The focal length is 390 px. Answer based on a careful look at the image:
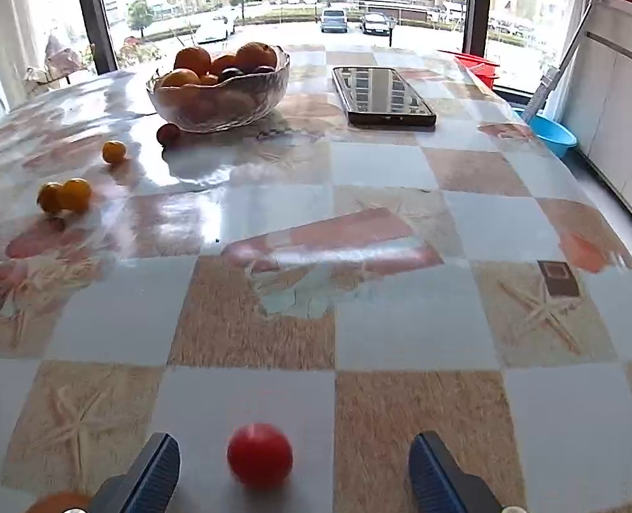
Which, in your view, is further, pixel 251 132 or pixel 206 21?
pixel 206 21

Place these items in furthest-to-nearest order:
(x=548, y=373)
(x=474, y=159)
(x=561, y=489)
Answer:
(x=474, y=159), (x=548, y=373), (x=561, y=489)

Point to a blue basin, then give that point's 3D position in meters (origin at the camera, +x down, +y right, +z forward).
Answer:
[554,133], at (-0.612, 1.068, 1.485)

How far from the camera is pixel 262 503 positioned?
0.102 m

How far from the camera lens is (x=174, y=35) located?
2.746 meters

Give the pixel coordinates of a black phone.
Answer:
(382, 95)

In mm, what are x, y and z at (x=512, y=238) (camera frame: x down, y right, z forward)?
(-14, 108, 198)

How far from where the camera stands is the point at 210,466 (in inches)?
4.36

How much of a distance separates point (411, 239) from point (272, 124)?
0.571 feet

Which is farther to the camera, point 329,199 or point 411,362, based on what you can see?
point 329,199

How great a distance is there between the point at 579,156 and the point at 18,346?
6.455 ft

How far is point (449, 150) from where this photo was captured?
0.906 ft

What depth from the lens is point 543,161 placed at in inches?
10.63

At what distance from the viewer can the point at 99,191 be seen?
249 mm

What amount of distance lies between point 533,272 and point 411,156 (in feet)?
0.404

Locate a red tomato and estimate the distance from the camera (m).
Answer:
[259,455], 0.099 m

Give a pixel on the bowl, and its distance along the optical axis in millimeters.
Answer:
(220,108), 289 millimeters

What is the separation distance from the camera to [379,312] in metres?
0.159

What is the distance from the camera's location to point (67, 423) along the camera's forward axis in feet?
0.392

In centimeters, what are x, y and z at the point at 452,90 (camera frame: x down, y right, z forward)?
(-19.0, 14.9, 39.1)
